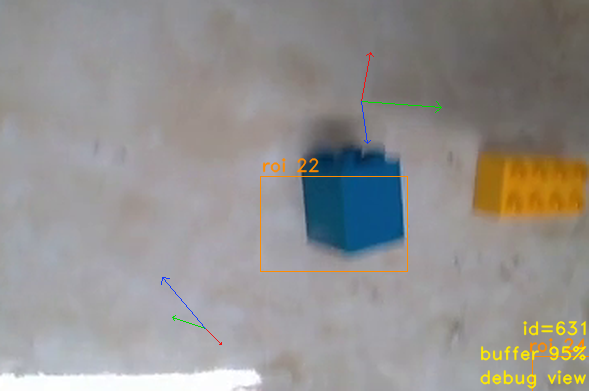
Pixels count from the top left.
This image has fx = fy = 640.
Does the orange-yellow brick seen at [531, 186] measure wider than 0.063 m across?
Nope.
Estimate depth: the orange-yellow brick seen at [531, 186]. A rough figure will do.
0.33 m.
